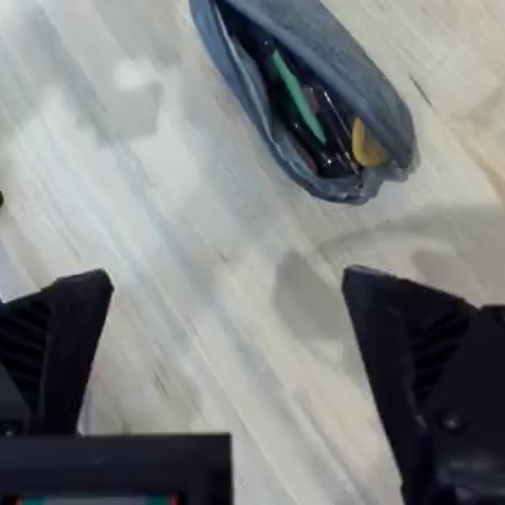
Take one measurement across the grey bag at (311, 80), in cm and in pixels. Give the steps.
Physical size ≈ 9.3 cm
Endpoints: (252, 118), (361, 49)
Apparent size = √((361 - 252)² + (118 - 49)²) = 129 px
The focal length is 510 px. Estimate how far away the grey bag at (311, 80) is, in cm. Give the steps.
Distance from the camera = focal length × physical size / apparent size = 510 × 9.3 / 129 = 36.8 cm
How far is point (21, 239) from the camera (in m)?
0.529
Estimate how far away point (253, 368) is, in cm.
45.9
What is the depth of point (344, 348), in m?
0.430
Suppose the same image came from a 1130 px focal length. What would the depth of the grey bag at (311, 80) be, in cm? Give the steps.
Distance from the camera = focal length × physical size / apparent size = 1130 × 9.3 / 129 = 81.5 cm
